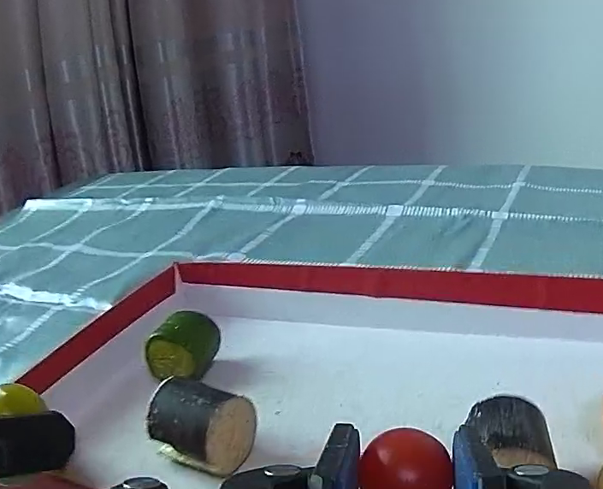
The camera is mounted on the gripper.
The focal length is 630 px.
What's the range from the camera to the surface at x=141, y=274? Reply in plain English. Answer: It's roughly 482 millimeters from the lens.
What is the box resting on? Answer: A checked green and white cloth
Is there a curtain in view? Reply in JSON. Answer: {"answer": "yes"}
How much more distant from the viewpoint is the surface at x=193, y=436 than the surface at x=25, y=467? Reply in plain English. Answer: About 58 millimeters further away.
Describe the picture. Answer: A gripper holds a round red object over a shallow white box with a red rim, which contains cut cylindrical pieces and sits on a green and white checked cloth, with curtains behind.
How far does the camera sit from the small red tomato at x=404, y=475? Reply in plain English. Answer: It's about 119 millimeters away.
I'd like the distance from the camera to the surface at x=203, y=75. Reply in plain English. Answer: It's roughly 1327 millimeters from the lens.
